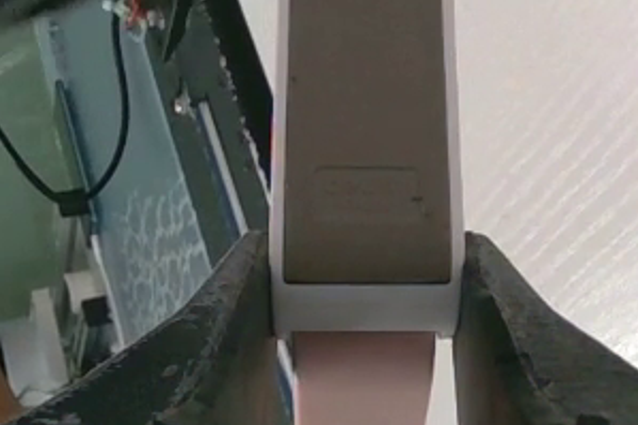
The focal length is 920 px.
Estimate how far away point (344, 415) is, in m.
0.150
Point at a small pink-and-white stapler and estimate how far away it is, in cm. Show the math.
Location: (368, 221)
Opposite edges: (274, 214), (461, 214)
Span in the image = 461 - 274 = 187 px
Real span ~ 2.6 cm
Distance from the camera = focal length * real span / span in the image = 920 * 2.6 / 187 = 12.8 cm
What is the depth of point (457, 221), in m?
0.129
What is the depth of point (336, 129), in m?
0.132
